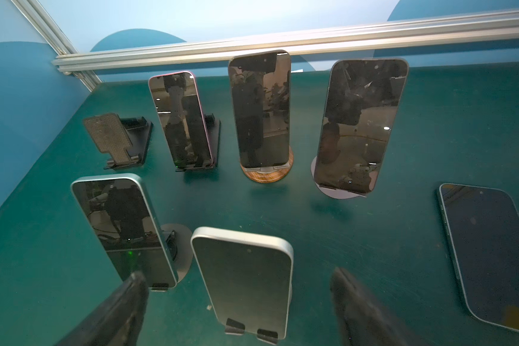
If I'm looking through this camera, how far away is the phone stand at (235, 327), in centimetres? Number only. 21.6
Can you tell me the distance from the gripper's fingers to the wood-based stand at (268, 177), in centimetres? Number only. 24.5
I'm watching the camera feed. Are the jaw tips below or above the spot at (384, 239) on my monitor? below
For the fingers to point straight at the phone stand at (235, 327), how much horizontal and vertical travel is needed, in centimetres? right: 0.2 / down: 15.5
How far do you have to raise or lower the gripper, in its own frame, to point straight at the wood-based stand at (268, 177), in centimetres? down: 7.8
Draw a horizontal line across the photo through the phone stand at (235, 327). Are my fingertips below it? no
